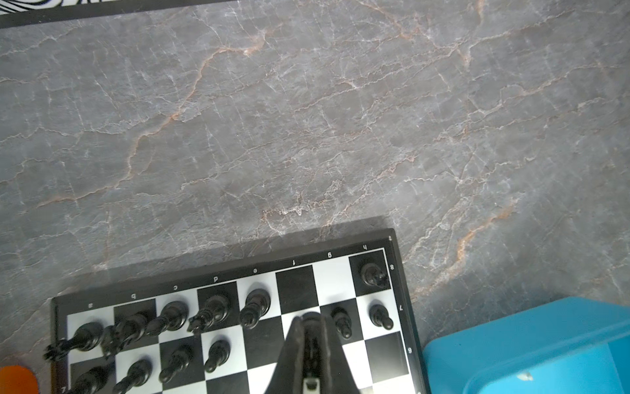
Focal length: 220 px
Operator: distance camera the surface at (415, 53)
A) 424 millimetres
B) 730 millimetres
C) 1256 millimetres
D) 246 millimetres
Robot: D
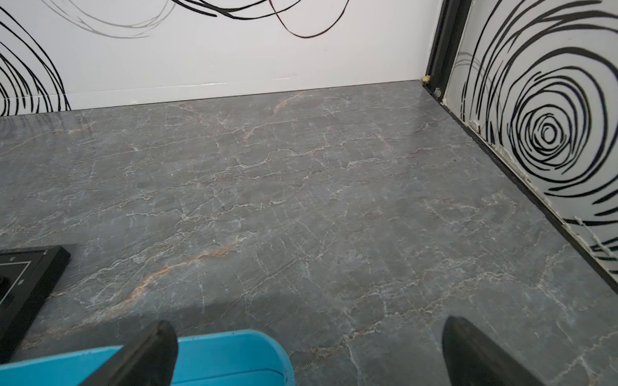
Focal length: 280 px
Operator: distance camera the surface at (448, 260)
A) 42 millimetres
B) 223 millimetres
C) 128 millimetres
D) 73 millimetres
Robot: B
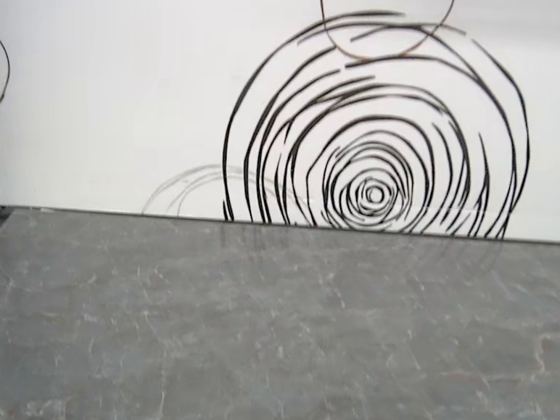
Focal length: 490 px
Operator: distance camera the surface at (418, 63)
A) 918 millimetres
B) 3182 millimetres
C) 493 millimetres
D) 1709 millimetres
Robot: C
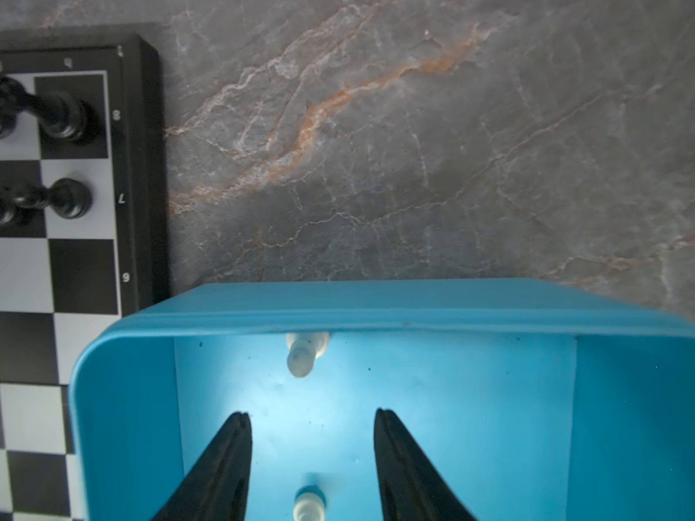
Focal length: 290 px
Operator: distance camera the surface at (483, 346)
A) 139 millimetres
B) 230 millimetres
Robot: A
